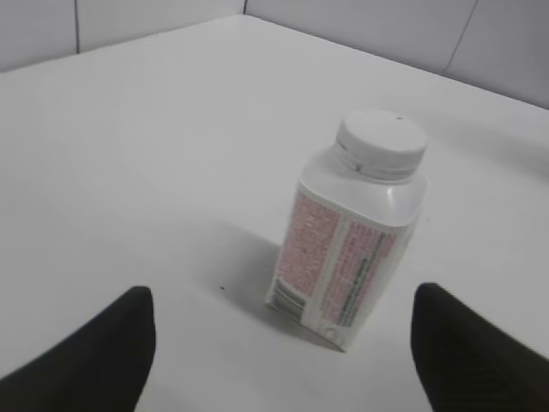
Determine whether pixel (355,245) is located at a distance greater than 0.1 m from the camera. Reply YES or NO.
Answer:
YES
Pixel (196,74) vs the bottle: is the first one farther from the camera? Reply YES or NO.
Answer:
YES
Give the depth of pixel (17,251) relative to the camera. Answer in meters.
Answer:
0.271 m
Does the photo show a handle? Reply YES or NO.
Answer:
NO
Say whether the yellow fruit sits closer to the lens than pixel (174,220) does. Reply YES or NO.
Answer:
I can't see the yellow fruit here.
